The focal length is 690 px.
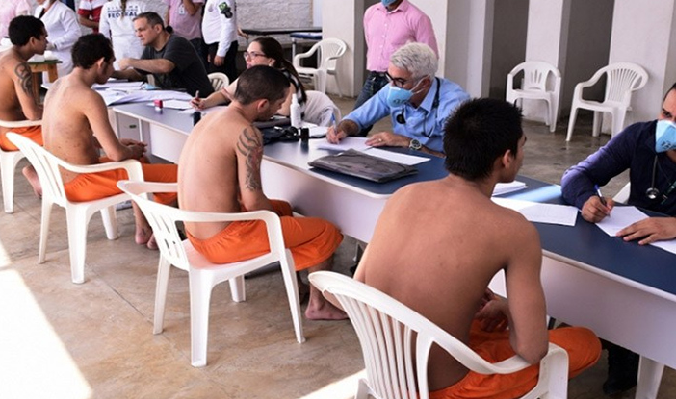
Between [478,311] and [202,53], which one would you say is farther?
[202,53]

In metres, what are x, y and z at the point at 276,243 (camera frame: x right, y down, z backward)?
(-0.24, 0.18, -2.77)

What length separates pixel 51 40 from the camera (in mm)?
7049

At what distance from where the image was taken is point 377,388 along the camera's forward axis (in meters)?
1.88

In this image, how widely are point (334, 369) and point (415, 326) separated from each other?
1.22 metres

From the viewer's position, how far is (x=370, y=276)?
1.82m

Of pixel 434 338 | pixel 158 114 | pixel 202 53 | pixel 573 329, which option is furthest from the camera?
pixel 202 53

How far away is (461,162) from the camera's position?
5.73ft

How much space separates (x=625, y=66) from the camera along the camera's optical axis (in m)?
6.75

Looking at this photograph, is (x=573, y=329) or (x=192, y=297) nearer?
(x=573, y=329)

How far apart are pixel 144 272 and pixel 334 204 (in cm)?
117

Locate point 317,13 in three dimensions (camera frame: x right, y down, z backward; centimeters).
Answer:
(-36, -322, -1197)

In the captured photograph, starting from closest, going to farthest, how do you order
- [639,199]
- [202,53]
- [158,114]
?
[639,199], [158,114], [202,53]

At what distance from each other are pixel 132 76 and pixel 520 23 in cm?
590

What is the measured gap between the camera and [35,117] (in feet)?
15.2

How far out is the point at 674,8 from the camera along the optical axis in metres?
6.37

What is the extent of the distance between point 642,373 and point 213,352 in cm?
166

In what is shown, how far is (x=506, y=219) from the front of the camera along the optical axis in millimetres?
1652

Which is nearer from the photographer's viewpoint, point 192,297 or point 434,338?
point 434,338

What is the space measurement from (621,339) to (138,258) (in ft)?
8.78

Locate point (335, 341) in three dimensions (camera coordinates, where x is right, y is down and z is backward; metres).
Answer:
(-0.01, 0.61, -2.96)

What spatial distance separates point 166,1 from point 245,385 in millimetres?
7132

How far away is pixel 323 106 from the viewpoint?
13.9ft
